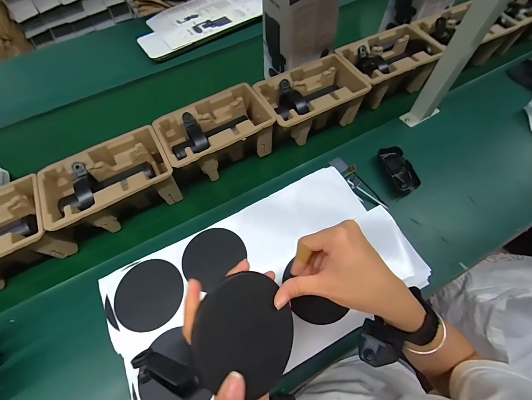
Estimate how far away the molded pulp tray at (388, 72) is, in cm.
64.4
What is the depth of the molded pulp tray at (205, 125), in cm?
56.9
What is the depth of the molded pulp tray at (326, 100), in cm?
60.6
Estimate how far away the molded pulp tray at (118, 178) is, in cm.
51.9
